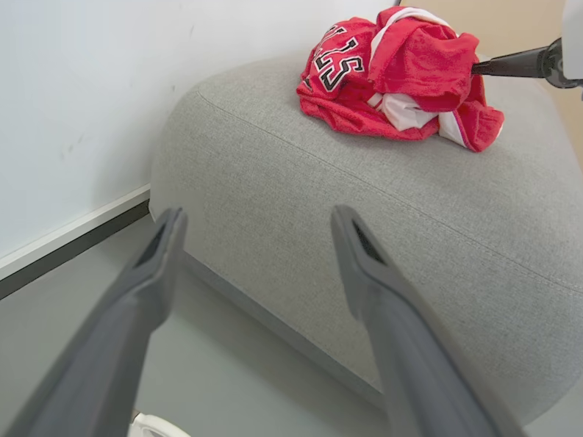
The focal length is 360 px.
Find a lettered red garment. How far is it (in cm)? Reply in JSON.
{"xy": [417, 67], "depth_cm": 38.1}
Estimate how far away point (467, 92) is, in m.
0.384
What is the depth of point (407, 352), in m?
0.066
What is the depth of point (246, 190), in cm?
42.7
